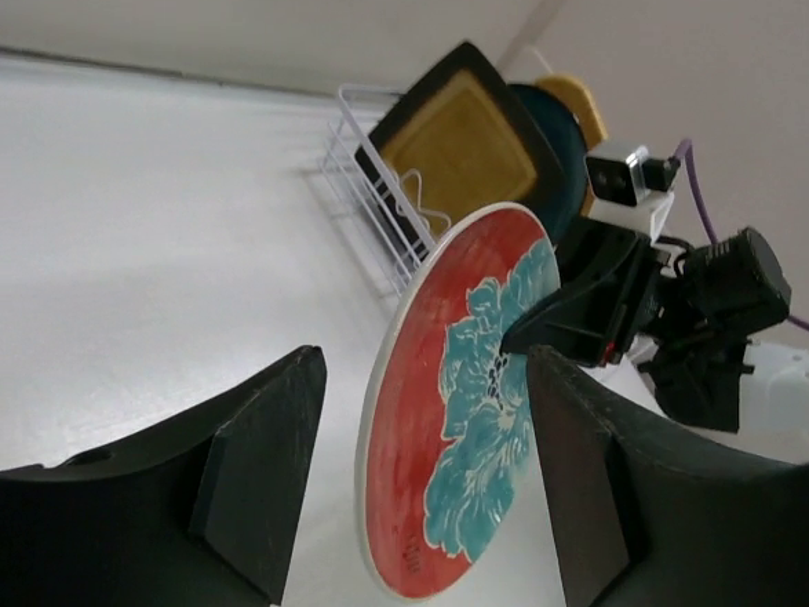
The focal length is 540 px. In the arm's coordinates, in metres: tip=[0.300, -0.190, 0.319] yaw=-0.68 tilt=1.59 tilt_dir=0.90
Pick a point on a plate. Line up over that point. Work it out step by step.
Plate: at (463, 397)
Where the gripper would land: (164, 577)
Offset right in the image ≈ 0.093 m
Offset up in the image ≈ 0.066 m
Image right, in the arm's axes = (cos(yaw), sin(yaw)) = (cos(-0.68), sin(-0.68)) = (0.778, -0.629)
Image up, in the arm's axes = (-sin(yaw), cos(yaw)) = (0.629, 0.778)
Move = offset right × image right + offset up × image up = 0.093 × (0.778, -0.629) + 0.066 × (0.629, 0.778) = (0.114, -0.007) m
New position = tip + move = (0.300, -0.190) + (0.114, -0.007) = (0.414, -0.197) m
Length of the move = √(0.114² + (-0.007)²) = 0.114 m
Lined up before the move (within 0.02 m)? 0.114 ≥ 0.02, so no
